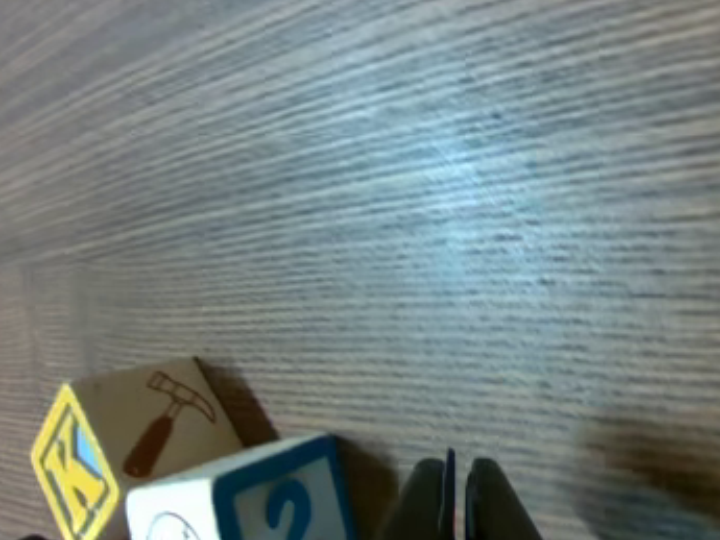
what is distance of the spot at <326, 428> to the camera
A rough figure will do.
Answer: 144 millimetres.
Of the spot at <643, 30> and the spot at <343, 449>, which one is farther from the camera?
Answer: The spot at <343, 449>.
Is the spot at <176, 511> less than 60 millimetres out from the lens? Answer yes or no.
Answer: No.
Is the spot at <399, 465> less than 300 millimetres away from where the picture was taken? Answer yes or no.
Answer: Yes.
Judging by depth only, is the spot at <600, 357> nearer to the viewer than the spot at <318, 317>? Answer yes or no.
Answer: Yes.
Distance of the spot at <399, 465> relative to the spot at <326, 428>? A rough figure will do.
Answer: 20 millimetres.
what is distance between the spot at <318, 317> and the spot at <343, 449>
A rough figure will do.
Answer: 27 millimetres.
